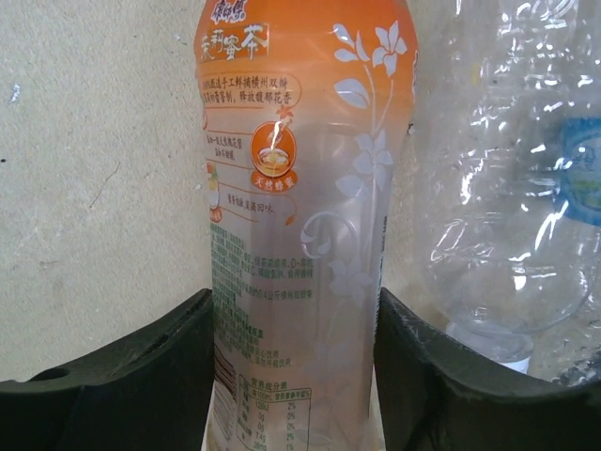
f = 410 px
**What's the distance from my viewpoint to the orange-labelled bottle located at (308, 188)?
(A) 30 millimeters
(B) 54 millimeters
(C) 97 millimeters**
C

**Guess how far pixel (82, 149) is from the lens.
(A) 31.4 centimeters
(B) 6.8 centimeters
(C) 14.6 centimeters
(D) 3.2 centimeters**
C

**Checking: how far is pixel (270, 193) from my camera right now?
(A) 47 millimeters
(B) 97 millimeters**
B

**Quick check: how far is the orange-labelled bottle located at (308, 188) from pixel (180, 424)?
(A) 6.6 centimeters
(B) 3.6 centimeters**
A

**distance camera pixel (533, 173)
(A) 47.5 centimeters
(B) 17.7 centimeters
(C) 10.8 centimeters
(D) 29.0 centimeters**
B

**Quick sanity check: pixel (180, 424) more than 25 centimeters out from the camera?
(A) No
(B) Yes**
A

